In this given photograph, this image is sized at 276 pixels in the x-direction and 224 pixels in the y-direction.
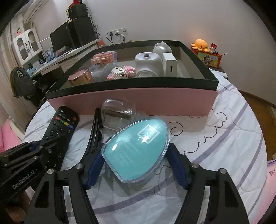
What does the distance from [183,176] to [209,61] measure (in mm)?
1203

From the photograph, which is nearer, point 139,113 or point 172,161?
point 172,161

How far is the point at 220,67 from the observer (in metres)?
0.810

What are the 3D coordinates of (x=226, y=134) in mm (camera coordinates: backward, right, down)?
(-106, 124, 22)

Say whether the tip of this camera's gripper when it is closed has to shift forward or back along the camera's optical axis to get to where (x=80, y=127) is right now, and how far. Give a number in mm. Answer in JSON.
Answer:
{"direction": "forward", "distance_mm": 25}

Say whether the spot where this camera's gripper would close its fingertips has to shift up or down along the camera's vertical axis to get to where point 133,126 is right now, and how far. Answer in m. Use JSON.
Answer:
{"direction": "up", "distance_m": 0.029}

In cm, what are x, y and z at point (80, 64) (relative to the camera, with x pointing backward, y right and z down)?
(-23.5, -15.2, -14.6)

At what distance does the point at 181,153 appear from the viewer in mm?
107

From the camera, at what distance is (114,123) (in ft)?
0.426

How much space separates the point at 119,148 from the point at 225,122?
151 mm

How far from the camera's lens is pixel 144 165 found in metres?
0.079

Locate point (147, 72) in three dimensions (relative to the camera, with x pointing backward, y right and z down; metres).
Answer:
(-0.158, 0.019, -0.073)

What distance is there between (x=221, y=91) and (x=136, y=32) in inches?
48.56

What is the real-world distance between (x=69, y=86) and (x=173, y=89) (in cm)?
22.3

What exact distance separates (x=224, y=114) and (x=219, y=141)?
0.054 metres

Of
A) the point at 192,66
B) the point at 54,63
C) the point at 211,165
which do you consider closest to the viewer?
the point at 211,165

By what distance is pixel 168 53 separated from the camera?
190 mm

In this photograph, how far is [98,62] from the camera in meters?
0.187

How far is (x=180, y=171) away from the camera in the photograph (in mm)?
70

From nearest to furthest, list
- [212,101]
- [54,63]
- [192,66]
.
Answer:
[212,101] < [192,66] < [54,63]

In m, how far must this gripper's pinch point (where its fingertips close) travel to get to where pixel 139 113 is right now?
0.043

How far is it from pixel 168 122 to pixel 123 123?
0.193 feet

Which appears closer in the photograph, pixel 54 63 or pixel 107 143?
pixel 107 143

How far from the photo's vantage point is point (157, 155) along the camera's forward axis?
0.081 m

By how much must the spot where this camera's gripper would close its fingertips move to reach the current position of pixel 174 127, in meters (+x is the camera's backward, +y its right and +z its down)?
(-0.001, 0.049, -0.025)

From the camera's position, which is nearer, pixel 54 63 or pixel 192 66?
pixel 192 66

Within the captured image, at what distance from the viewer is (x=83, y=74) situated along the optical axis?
159 millimetres
